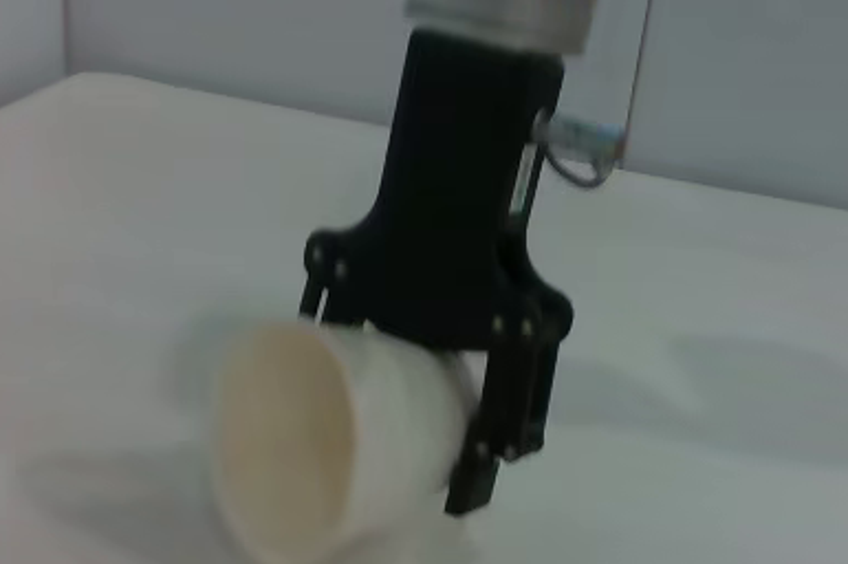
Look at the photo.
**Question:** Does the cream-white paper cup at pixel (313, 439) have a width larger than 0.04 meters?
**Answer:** yep

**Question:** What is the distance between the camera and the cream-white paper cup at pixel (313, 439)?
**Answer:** Seen from the camera, the cream-white paper cup at pixel (313, 439) lies at a depth of 16.4 inches.

